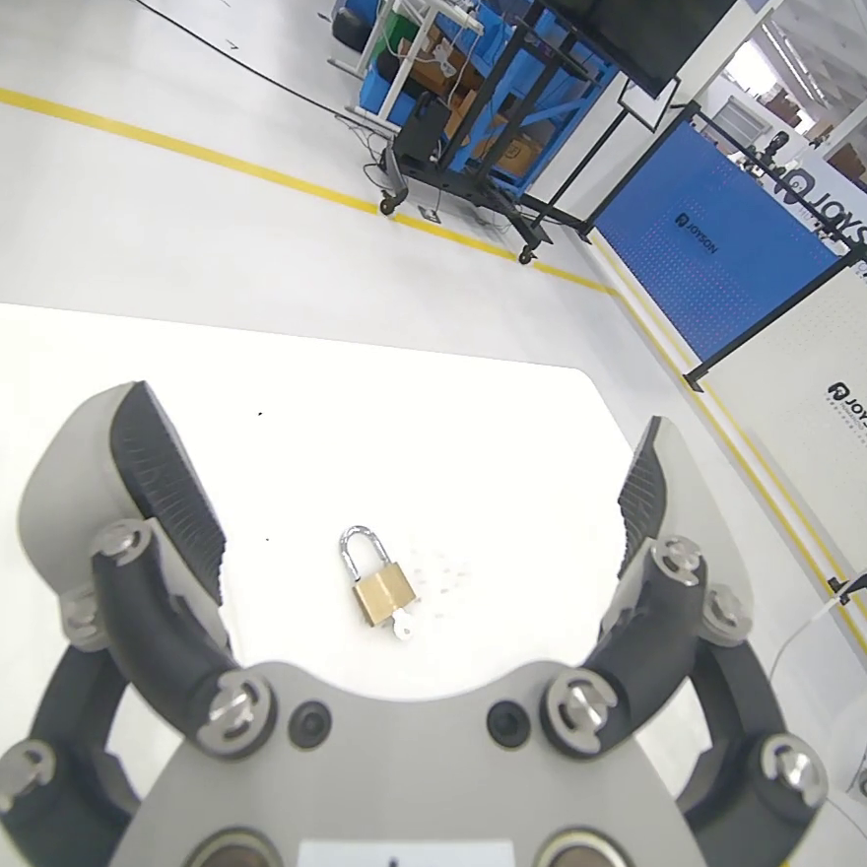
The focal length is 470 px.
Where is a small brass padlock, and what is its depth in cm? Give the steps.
Location: (384, 592)
Edge pixels: (351, 527), (406, 638)
Size in pixels = sqrt((406 - 351)**2 + (638 - 527)**2) = 124 px
True size ~ 9.7 cm
Distance from the camera = focal length * true size / size in pixels = 470 * 9.7 / 124 = 36.8 cm
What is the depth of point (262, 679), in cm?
6.2
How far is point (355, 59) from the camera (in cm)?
344.7
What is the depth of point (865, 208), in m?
3.307
